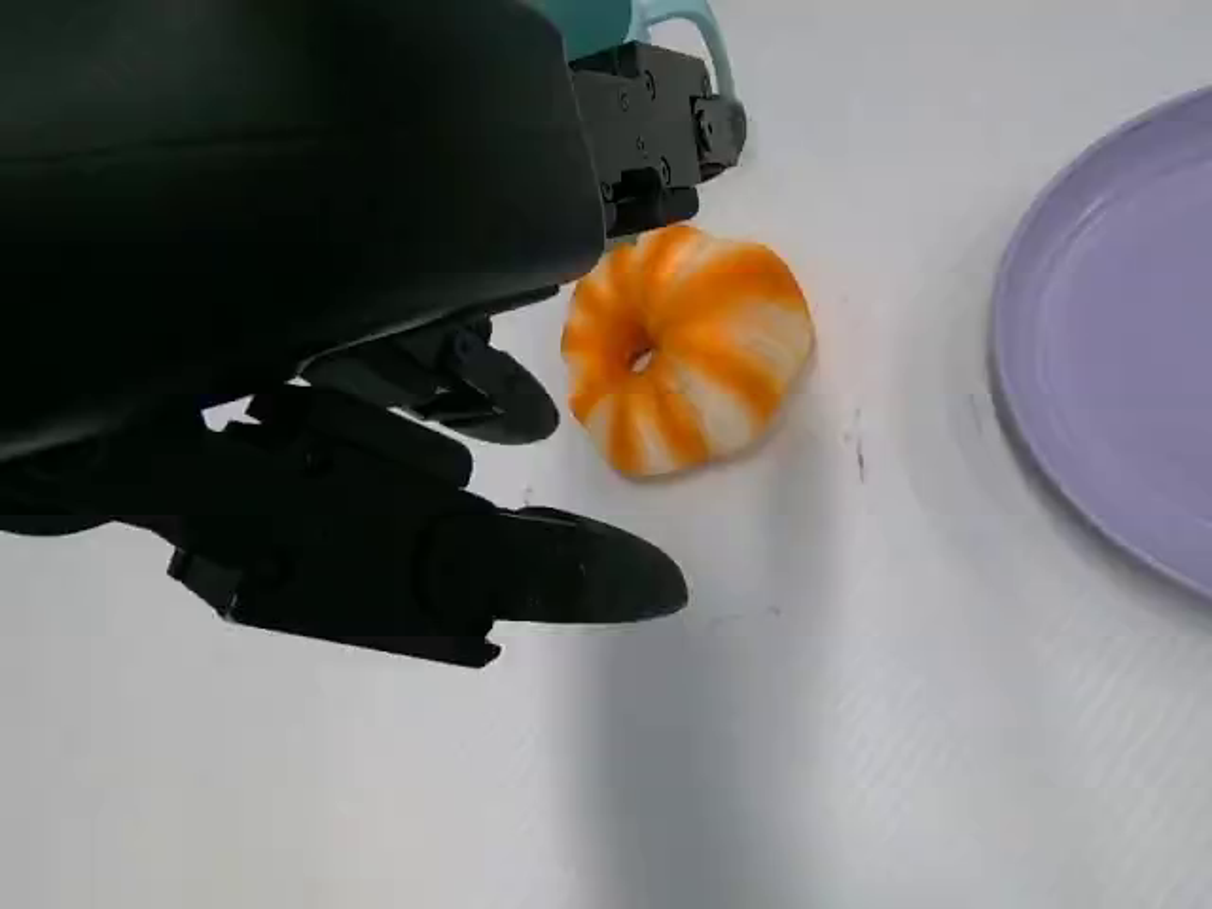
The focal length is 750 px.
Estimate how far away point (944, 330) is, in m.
0.299
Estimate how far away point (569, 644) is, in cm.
30.3
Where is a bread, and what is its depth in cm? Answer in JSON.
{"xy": [686, 345], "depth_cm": 28.3}
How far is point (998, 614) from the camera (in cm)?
25.4
